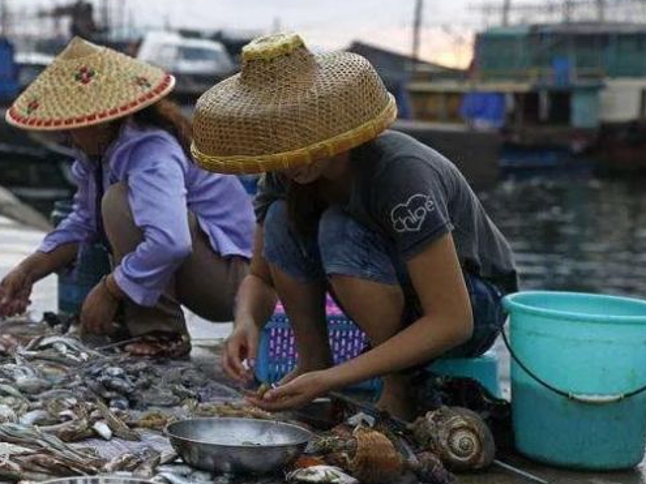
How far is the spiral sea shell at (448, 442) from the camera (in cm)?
381.2
